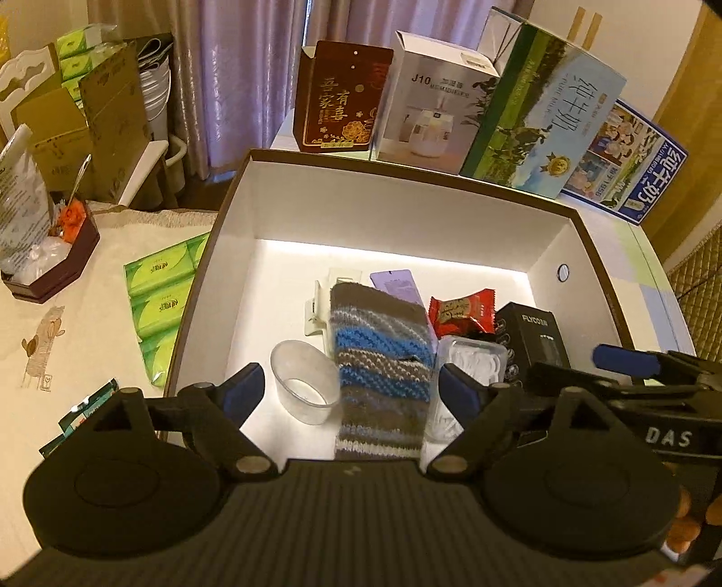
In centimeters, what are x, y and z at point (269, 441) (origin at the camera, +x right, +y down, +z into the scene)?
(-6.5, 12.2, 24.0)

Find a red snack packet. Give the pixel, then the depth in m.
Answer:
[460,312], 0.296 m

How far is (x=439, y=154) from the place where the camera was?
457 mm

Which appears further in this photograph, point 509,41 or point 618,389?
point 509,41

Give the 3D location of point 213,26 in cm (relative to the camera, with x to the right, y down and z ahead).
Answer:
(-53.4, -100.0, 92.1)

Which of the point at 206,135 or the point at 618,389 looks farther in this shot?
the point at 206,135

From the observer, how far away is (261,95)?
1241mm

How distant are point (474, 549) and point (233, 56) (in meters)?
1.49

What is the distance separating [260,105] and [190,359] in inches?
55.65

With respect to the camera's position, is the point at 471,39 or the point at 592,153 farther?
the point at 471,39

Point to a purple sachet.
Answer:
[396,285]

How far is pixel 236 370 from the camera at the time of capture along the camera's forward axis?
0.27 m

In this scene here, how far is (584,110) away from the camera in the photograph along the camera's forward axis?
0.35m

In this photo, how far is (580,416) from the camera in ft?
0.25

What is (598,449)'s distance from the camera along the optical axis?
0.176 feet

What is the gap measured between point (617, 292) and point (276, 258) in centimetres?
50.1

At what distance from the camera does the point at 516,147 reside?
431mm

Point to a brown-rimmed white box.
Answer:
(234, 199)

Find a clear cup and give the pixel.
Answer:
(304, 389)

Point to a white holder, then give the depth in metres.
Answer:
(320, 307), 0.295 metres

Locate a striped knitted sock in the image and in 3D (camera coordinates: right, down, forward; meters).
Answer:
(378, 361), at (0.017, 0.049, 0.216)

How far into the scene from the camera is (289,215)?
0.32 metres

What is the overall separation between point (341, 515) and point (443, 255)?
0.34 metres
